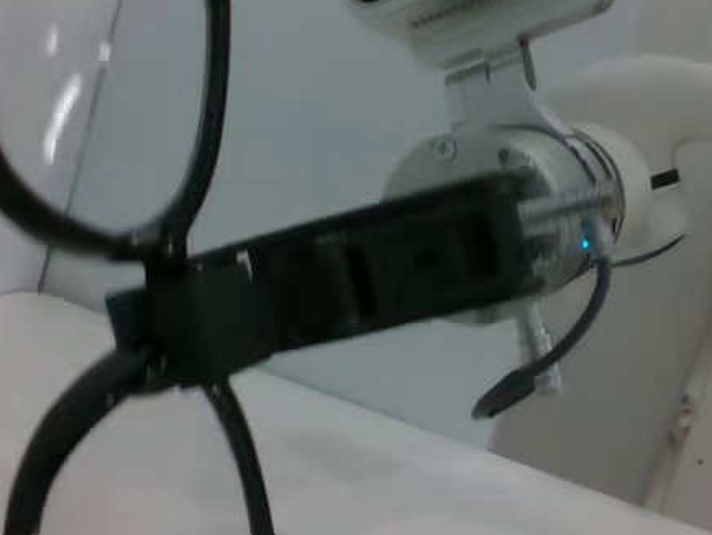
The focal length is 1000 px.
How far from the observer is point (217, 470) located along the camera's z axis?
22.70 inches

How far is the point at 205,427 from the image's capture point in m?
0.64

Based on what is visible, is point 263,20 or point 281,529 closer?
point 281,529

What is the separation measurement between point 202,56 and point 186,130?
0.196 feet

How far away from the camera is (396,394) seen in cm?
78.3

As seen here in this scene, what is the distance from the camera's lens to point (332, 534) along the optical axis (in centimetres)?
54.2

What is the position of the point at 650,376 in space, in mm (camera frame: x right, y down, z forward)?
(549, 204, 1908)

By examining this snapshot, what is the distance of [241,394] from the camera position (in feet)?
2.38

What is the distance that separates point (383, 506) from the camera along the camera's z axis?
605 millimetres

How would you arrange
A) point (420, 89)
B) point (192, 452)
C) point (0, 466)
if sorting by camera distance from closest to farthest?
1. point (0, 466)
2. point (192, 452)
3. point (420, 89)

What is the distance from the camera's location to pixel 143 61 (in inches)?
31.22

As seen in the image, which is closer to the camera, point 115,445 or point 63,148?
point 115,445

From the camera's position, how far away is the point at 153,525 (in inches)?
19.12

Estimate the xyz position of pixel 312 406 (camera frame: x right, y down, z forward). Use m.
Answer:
(-0.033, 0.104, 0.752)

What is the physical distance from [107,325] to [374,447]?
0.793 ft

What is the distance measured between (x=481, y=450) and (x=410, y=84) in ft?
0.93

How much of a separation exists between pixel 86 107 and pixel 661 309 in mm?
1333

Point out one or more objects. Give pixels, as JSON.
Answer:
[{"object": "bridge", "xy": [169, 255]}, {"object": "glasses", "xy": [89, 63]}]
